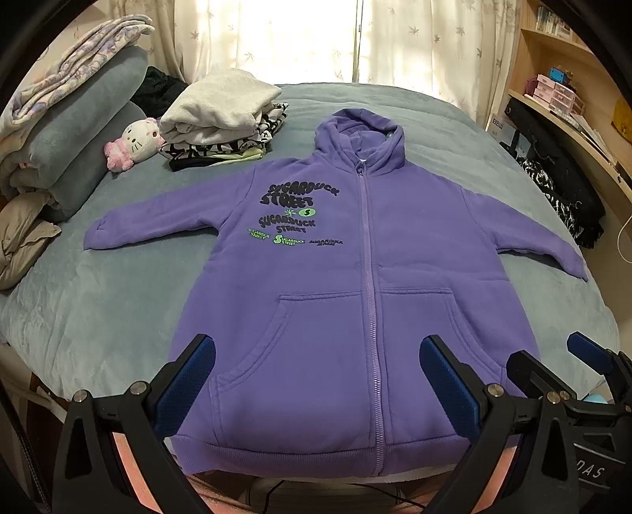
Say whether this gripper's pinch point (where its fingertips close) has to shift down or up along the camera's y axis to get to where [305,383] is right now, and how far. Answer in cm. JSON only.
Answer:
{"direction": "down", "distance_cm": 8.0}

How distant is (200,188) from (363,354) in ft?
1.490

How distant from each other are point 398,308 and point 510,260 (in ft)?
0.898

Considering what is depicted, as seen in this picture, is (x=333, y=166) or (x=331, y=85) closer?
(x=333, y=166)

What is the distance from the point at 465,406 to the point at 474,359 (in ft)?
0.761

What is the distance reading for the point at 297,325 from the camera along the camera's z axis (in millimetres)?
273

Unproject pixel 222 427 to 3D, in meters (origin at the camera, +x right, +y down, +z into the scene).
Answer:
(-0.088, 0.153, 0.184)

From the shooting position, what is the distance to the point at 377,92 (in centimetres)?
92.2

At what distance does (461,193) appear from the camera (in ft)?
1.491

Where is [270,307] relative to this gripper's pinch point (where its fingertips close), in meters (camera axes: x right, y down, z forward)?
(-0.053, 0.014, 0.157)

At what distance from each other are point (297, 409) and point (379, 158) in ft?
1.610

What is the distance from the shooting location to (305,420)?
0.637 ft

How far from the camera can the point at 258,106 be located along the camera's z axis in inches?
18.48

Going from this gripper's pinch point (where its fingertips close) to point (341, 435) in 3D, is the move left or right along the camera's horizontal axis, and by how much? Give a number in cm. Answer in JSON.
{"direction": "right", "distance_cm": 2.4}

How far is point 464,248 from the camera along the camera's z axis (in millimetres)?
353

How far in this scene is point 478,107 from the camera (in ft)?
2.973

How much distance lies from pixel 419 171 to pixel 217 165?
0.489 metres

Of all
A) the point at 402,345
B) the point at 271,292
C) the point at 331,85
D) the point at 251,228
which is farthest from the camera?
the point at 331,85

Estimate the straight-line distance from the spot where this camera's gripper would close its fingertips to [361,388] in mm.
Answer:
127

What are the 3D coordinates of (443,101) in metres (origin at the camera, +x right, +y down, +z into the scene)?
(0.700, -0.901, 0.951)

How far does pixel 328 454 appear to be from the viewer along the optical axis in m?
0.171

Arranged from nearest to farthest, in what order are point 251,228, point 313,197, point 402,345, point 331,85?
point 402,345 → point 251,228 → point 313,197 → point 331,85

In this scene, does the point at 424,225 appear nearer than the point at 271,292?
No

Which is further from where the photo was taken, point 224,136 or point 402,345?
point 224,136

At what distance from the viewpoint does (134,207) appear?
0.427 metres

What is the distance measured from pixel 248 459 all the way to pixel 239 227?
12.26 inches

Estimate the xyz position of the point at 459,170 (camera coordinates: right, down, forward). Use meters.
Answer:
(0.389, -0.260, 0.529)
